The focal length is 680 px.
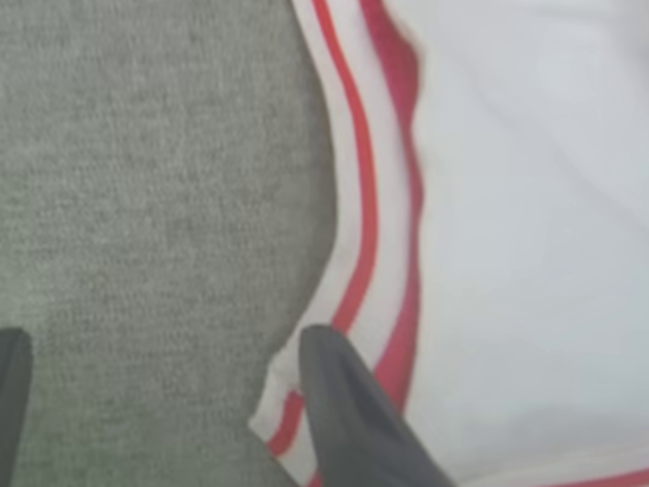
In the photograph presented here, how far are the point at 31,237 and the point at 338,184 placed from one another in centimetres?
6.0

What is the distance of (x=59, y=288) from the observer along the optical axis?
122 mm

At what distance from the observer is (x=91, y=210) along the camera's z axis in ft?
0.42

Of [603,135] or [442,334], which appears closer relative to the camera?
[442,334]

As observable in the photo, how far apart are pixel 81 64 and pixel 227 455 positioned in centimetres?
8.2

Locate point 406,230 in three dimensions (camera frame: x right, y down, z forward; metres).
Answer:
(0.015, -0.002, 0.132)

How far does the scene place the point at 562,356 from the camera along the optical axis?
13.4cm

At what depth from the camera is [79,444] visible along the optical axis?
11.7cm

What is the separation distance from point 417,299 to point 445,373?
14 millimetres

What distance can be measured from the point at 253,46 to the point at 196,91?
0.02 metres

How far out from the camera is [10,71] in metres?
0.13

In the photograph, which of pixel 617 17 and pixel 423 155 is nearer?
pixel 423 155

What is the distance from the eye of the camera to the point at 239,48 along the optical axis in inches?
5.66

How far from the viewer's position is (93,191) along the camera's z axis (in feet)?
0.42

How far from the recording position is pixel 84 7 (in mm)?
137

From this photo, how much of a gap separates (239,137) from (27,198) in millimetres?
44

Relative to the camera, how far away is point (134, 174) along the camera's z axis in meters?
0.13

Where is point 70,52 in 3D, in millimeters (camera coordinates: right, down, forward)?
(-51, -39, 134)

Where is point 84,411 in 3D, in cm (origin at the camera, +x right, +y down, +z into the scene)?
(-4.4, 3.1, 11.8)

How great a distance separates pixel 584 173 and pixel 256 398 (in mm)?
81
